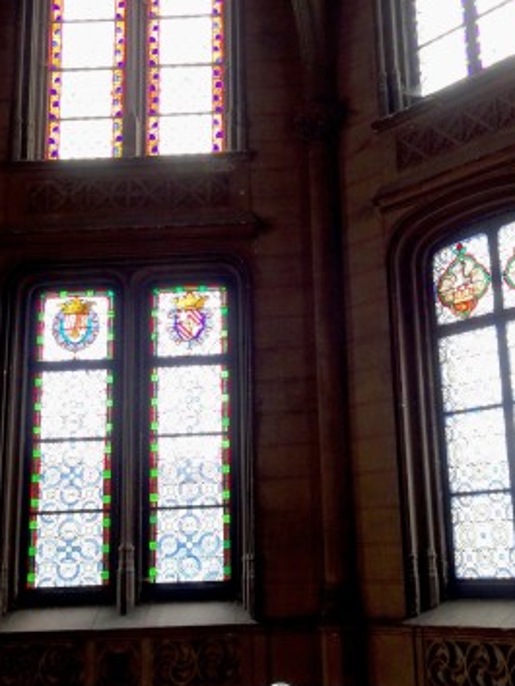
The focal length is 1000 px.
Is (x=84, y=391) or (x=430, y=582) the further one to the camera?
(x=84, y=391)

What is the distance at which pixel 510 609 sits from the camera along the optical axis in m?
7.30

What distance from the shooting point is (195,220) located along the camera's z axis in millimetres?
9270

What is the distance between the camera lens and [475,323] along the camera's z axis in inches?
318

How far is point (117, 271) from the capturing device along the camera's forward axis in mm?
9449

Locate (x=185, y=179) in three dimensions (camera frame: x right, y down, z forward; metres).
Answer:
(-0.67, -1.54, 9.42)

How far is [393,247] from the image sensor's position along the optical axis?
27.9 ft

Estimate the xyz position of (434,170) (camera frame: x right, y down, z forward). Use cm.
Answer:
(145, -142, 814)

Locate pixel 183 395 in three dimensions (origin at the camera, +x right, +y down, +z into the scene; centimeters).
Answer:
(-67, 47, 918)

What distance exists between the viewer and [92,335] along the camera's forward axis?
944cm

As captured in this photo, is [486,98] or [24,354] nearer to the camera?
[486,98]

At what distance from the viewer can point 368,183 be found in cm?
882

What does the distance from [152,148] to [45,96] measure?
3.99 ft

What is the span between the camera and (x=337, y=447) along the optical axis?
8414 mm

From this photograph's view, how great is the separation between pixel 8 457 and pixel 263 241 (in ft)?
9.68

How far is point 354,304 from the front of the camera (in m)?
8.68

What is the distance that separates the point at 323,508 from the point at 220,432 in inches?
50.5

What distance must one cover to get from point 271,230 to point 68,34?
3.11m

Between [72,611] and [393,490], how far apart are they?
296 centimetres

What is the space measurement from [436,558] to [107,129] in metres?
5.15
